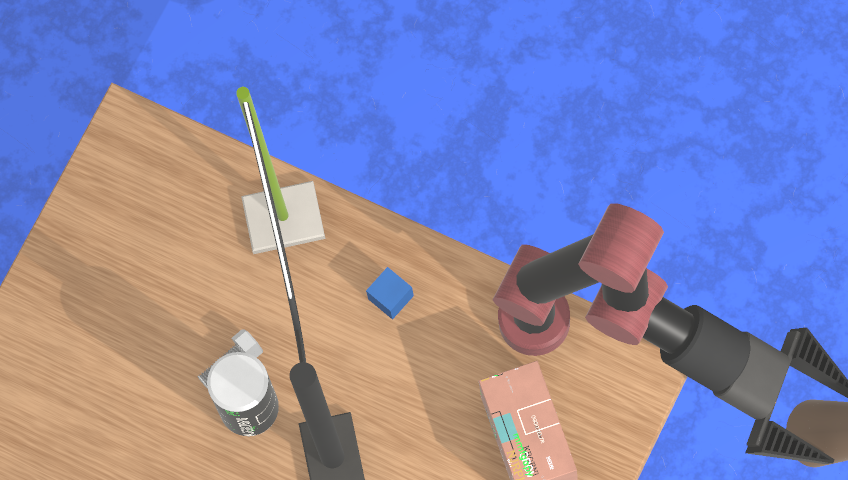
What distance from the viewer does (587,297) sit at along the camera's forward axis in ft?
14.225

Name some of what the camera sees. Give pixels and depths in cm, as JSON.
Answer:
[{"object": "can", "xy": [243, 394], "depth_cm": 338.5}]

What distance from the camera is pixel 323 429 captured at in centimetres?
329.6

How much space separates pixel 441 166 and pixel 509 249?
15.4 centimetres

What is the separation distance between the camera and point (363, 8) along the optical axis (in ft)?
14.687

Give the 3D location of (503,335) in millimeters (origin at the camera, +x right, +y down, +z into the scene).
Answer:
(88, 105, 3493)

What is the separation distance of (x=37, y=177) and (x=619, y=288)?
1535 mm

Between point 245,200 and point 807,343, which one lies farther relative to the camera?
point 245,200

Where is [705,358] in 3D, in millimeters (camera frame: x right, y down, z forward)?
(284, 119, 3191)

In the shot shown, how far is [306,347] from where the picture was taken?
3.523 m

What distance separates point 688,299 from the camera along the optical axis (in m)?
4.327

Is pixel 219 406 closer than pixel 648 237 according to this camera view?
No

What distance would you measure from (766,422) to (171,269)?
0.725 meters

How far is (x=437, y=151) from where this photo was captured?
440.9 cm

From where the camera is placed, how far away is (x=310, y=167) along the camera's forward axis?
441.2 centimetres

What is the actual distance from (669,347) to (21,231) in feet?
4.798

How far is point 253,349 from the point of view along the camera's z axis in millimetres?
3498

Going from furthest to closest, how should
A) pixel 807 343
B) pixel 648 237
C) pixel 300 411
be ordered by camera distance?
pixel 300 411
pixel 807 343
pixel 648 237
